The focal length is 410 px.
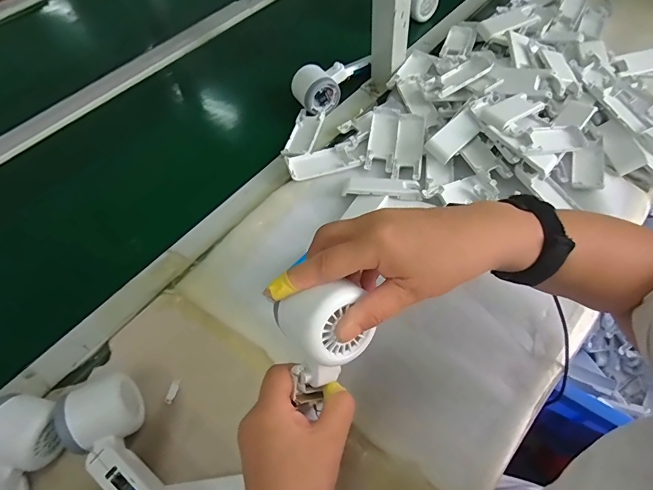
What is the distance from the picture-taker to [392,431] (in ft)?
1.277

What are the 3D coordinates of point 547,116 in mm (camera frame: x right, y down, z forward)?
(314, -181, 561)

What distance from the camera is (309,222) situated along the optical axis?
0.525m

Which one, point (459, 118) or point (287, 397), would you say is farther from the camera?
point (459, 118)

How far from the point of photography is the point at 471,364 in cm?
41.4

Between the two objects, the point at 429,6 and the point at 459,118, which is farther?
the point at 429,6

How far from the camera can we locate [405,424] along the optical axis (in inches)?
15.46

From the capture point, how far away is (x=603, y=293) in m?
0.308

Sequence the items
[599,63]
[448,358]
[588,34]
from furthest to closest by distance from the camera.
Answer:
[588,34] > [599,63] > [448,358]

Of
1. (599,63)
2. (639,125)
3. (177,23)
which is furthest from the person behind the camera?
(177,23)

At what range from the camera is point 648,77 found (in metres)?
0.621

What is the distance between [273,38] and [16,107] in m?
1.094

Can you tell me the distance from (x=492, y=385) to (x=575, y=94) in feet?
1.425

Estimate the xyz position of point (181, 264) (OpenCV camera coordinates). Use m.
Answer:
(-0.171, 0.025, 0.508)

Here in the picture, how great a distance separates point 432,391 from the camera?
40.5 centimetres

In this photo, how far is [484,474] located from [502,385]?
88 mm

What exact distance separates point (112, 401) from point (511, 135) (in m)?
0.528

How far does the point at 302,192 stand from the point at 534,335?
332 mm

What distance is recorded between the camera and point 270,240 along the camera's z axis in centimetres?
50.5

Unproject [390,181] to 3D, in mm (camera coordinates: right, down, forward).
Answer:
(87, -82, 540)

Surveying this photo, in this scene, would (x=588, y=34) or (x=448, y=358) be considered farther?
(x=588, y=34)

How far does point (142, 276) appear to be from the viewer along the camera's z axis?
503mm

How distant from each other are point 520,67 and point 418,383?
48.2cm
